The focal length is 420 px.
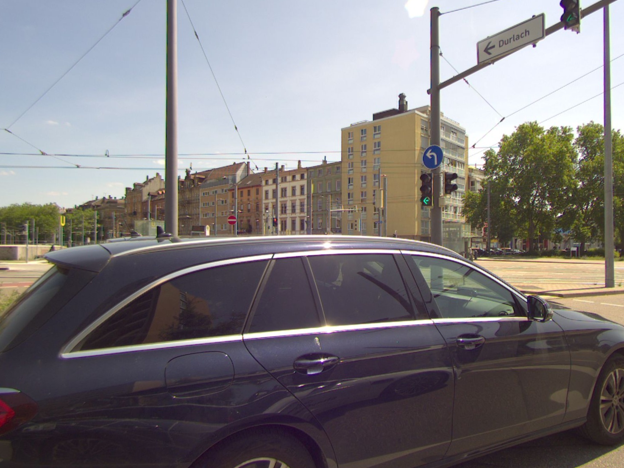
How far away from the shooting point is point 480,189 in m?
69.5

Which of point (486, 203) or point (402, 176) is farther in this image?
point (402, 176)

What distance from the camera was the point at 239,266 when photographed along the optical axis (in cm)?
201

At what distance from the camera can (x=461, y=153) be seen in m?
78.0

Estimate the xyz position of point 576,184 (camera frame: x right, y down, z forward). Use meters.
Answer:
(45.59, -8.11, 71.51)

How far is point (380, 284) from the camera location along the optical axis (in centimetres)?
406

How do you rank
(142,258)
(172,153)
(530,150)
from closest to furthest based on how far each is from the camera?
(142,258) → (172,153) → (530,150)

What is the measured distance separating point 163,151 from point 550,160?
60612 mm

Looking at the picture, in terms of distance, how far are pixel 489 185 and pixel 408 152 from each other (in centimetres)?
1358

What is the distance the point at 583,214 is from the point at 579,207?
185 inches

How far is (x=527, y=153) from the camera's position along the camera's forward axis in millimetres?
56924

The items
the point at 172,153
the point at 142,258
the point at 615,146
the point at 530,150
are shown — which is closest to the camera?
the point at 142,258

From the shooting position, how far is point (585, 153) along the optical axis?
6417 cm

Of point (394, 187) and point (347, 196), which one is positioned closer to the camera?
point (394, 187)

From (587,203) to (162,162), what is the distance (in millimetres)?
72332

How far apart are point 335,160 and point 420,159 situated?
69.4 meters

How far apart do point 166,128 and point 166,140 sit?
0.25 m

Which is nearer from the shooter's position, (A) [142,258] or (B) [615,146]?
(A) [142,258]

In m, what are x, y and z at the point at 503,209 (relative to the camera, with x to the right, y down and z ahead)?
(29.95, -3.66, 64.85)

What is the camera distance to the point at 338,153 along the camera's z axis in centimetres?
7810

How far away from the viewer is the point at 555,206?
6996cm

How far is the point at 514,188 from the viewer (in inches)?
2512

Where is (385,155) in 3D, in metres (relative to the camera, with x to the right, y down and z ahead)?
(12.52, -12.88, 71.51)
